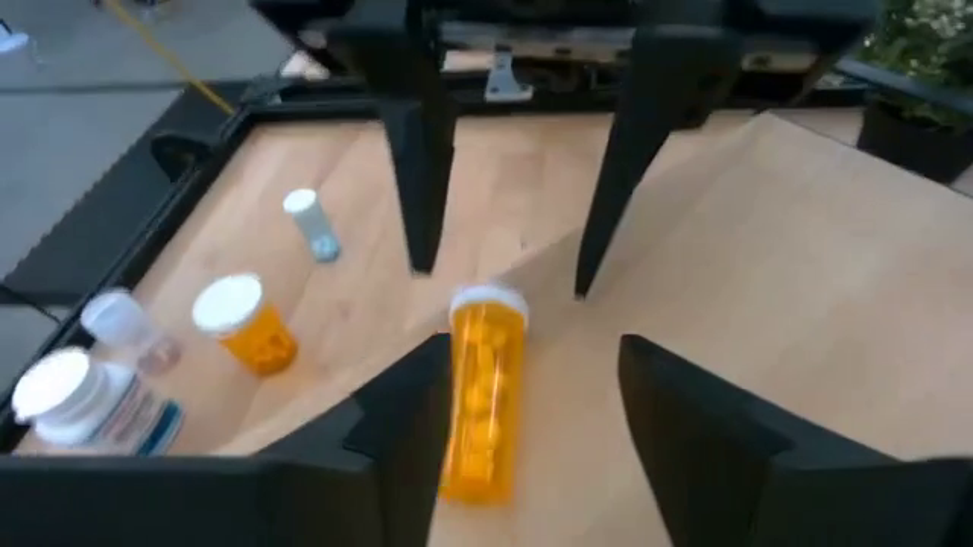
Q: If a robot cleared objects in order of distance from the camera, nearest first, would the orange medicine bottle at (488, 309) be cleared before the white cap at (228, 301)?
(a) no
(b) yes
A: b
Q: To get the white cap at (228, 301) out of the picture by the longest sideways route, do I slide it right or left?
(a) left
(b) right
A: b
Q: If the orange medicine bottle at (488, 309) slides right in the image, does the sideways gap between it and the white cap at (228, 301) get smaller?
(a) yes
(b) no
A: b
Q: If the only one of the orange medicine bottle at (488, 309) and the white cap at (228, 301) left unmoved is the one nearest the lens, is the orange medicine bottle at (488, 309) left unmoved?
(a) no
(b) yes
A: b
